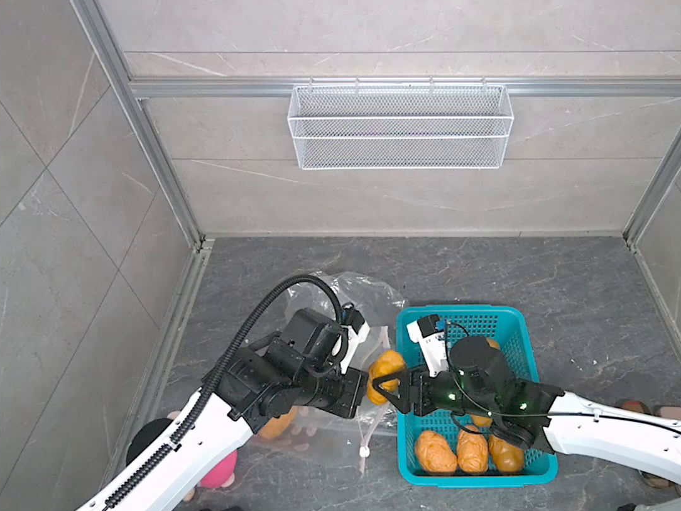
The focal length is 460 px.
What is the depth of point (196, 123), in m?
1.01
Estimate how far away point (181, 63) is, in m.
0.91
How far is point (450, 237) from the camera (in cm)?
123.4
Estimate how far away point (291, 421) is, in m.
0.87
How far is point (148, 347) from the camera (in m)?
1.07
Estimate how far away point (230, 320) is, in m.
1.07
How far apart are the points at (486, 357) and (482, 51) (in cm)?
62.4
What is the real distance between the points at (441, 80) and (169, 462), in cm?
81.3
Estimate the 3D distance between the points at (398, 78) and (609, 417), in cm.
72.9
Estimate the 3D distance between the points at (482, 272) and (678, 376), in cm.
48.0
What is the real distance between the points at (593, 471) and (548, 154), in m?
0.69
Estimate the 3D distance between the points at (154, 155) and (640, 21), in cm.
103.8
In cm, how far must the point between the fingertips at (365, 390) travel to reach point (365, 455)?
10.0
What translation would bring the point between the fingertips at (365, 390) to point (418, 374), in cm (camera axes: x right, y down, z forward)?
8.0, -3.7, -5.6
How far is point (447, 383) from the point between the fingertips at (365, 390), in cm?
13.7
